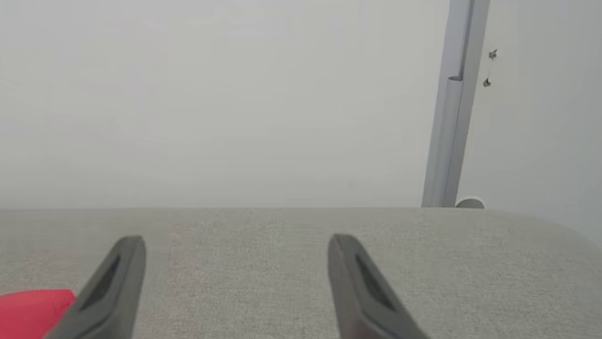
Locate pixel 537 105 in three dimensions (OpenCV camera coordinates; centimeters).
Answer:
(34.9, -9.5, 73.8)

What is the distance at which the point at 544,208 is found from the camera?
2.682ft

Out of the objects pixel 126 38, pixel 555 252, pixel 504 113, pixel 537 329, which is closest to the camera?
pixel 537 329

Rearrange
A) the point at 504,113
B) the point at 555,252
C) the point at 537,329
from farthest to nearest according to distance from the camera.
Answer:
the point at 504,113 > the point at 555,252 > the point at 537,329

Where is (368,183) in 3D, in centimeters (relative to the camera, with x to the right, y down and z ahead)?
(9.7, 2.2, 70.0)

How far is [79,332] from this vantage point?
76 millimetres

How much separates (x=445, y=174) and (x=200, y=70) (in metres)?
0.42

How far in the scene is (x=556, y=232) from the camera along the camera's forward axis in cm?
50.6

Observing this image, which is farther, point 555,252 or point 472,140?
point 472,140

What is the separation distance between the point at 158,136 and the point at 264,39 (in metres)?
0.21

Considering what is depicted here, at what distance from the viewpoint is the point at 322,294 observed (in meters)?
0.36

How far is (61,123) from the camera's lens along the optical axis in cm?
62.3

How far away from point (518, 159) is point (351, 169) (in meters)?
0.28

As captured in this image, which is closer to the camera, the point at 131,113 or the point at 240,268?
the point at 240,268

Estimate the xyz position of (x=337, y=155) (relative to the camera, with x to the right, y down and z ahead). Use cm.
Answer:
(5.0, -1.9, 67.8)

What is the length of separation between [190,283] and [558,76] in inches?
24.69

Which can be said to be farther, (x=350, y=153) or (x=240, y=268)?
(x=350, y=153)

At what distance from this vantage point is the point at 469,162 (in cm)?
77.0

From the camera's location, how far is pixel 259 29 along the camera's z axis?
0.59 meters

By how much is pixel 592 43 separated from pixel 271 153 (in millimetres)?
475

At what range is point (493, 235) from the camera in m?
0.47

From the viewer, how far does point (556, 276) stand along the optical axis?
1.370 feet

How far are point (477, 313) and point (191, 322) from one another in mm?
212
